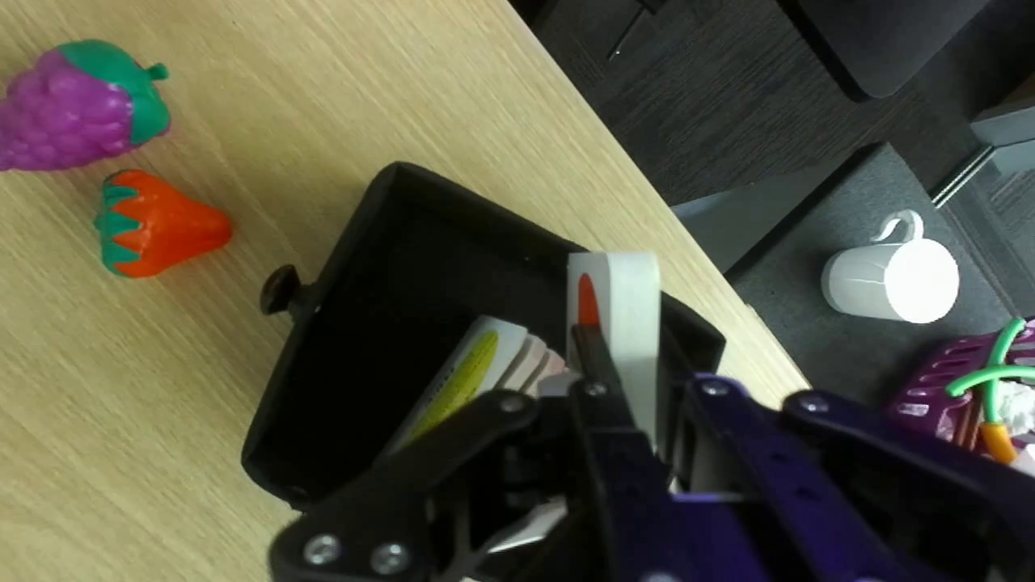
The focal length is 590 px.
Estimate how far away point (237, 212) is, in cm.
28.5
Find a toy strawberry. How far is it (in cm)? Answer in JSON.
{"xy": [166, 226], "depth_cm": 24.6}
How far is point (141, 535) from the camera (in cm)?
27.9
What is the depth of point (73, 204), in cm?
27.0
